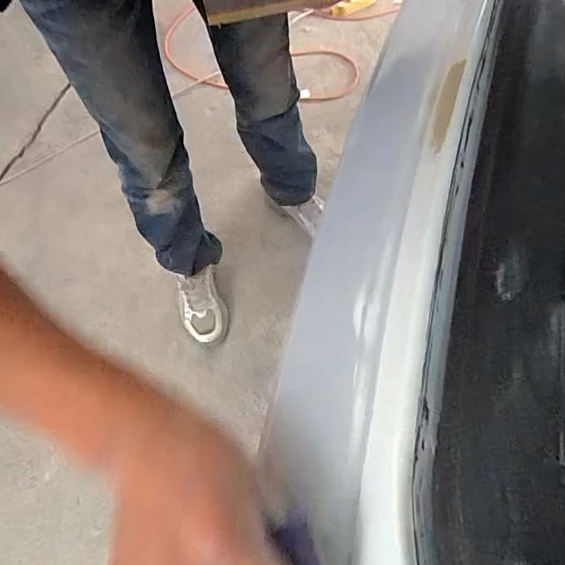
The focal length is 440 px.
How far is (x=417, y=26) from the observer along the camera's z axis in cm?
37.9

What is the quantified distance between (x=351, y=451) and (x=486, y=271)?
120 mm

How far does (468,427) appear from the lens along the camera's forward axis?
0.195 metres

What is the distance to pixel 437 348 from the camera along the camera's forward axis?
0.735 feet

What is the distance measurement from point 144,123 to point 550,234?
617mm

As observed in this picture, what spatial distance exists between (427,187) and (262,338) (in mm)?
863

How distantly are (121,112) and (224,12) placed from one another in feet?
0.958

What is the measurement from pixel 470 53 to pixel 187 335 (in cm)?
94.3

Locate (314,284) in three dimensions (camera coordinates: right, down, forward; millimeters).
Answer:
(22, 1, 300)

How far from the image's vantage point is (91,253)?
3.931ft

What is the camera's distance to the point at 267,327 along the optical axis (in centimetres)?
112.0

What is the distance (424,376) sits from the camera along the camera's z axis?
0.223 m

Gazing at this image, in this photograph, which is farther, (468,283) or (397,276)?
(397,276)

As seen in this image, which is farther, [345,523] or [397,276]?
[397,276]

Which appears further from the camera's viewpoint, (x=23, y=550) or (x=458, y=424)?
(x=23, y=550)

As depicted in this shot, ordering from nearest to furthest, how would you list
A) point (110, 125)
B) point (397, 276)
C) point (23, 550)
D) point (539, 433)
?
1. point (539, 433)
2. point (397, 276)
3. point (110, 125)
4. point (23, 550)

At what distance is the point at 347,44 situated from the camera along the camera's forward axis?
4.629 ft

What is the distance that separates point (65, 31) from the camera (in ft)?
1.832

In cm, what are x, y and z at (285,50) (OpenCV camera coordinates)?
(0.5, -38.0, 72.9)

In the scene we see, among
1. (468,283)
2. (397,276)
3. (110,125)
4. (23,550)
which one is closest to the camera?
(468,283)

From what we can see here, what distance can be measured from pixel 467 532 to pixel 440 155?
0.215 metres

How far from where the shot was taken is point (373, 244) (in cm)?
29.2

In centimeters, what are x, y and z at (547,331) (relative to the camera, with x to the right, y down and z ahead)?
(12.3, 2.3, 20.0)
